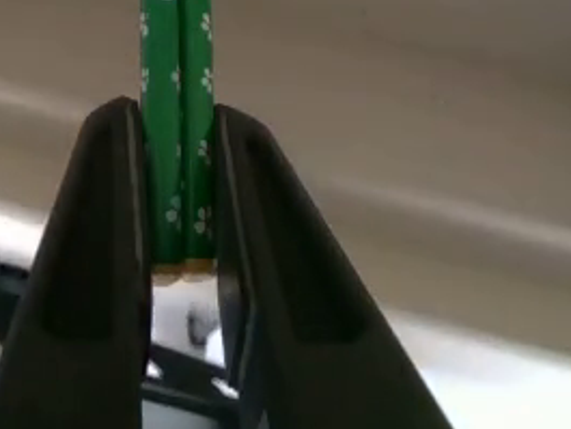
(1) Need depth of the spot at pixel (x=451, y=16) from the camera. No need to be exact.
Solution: 33 cm
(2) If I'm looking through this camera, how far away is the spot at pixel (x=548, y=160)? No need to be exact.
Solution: 28 cm
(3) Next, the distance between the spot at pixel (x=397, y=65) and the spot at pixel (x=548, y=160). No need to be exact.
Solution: 7 cm
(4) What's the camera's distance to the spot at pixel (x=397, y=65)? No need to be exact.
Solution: 32 cm
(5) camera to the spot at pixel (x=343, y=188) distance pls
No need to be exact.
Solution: 23 cm
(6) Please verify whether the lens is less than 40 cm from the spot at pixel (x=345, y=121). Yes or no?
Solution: yes
